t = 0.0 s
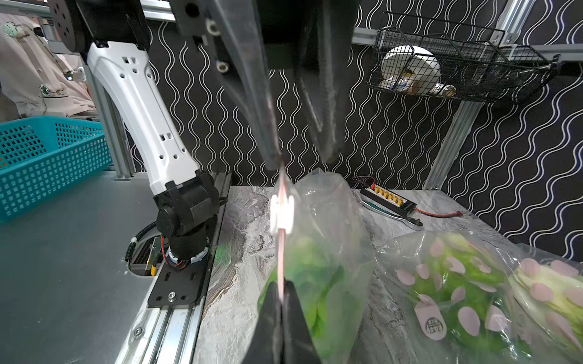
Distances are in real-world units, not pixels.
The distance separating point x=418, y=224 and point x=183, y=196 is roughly 53.8 cm.
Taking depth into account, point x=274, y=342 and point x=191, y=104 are 59.5 cm apart.
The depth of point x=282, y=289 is 8.4 cm.
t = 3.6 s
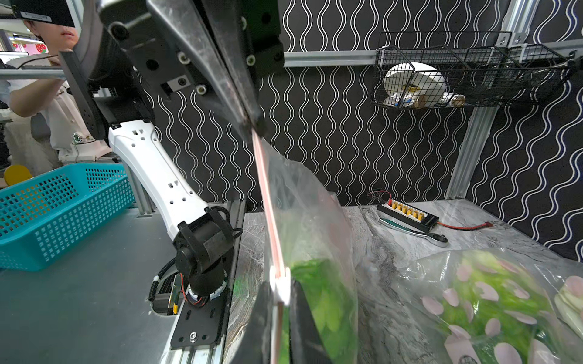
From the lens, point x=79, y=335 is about 32.6 cm away.
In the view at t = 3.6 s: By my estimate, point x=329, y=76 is 54.6 cm from the camera.
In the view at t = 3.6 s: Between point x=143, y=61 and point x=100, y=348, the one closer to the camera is point x=143, y=61.
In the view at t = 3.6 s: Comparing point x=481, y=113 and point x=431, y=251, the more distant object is point x=481, y=113.
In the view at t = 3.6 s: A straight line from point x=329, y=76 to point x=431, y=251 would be 47.2 cm long.
